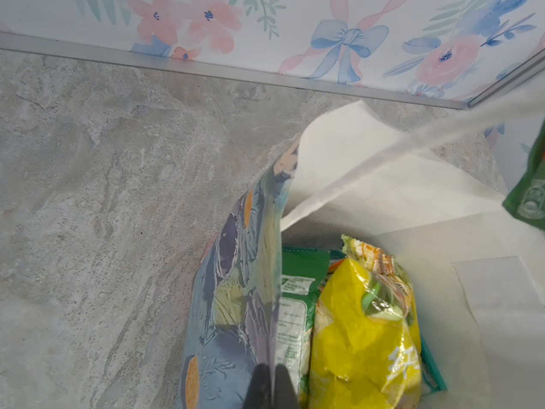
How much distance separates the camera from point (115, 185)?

Approx. 33.0 cm.

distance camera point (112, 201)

Approx. 32.3 cm.

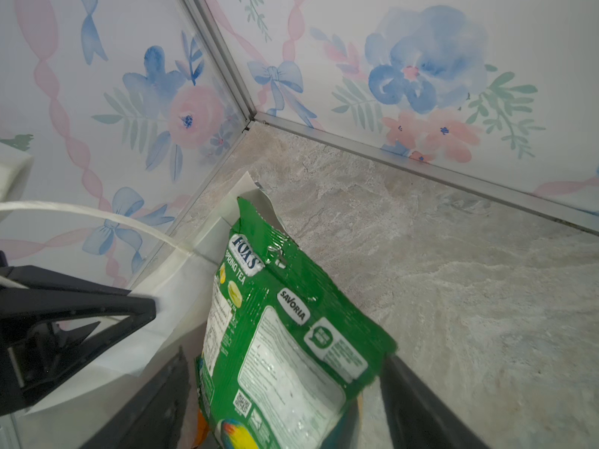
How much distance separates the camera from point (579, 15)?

Approx. 24.0 cm.

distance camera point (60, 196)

Approx. 40.4 cm.

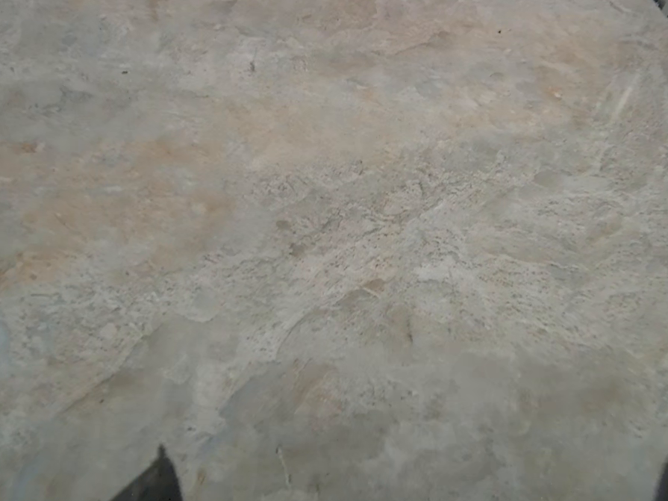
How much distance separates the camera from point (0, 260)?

Approx. 20.3 cm.

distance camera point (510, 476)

Approx. 16.3 cm.

